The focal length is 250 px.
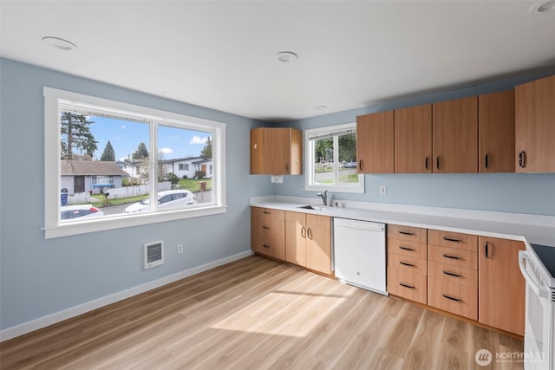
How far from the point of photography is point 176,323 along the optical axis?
7.80 feet

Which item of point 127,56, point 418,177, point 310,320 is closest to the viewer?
point 127,56

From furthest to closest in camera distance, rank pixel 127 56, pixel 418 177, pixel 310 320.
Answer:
pixel 418 177
pixel 310 320
pixel 127 56

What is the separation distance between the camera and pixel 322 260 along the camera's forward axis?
11.1ft

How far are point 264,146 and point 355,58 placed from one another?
2.19 meters

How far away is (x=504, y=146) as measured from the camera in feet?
7.61

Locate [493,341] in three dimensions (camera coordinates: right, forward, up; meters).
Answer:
(1.79, 2.10, -1.30)

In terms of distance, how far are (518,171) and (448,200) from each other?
2.64ft

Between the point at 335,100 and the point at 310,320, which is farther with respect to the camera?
the point at 335,100

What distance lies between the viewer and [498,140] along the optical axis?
2346 mm

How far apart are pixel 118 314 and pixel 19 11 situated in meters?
2.53

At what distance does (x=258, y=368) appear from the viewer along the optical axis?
183 centimetres

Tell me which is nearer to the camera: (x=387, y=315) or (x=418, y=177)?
(x=387, y=315)

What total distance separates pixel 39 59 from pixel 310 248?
3392mm

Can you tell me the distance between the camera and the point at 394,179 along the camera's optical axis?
3311mm

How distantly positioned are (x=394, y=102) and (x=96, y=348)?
3.98 meters

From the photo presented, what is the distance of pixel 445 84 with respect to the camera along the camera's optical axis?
266 cm

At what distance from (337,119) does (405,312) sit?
265cm

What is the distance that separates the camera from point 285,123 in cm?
452

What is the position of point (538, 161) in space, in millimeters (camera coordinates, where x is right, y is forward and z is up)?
(2051, 1988, 184)

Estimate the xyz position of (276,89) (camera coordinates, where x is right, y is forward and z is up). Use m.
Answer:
(-0.01, 2.81, 1.06)

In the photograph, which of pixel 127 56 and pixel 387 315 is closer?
pixel 127 56

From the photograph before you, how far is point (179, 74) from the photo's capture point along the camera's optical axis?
2404 millimetres
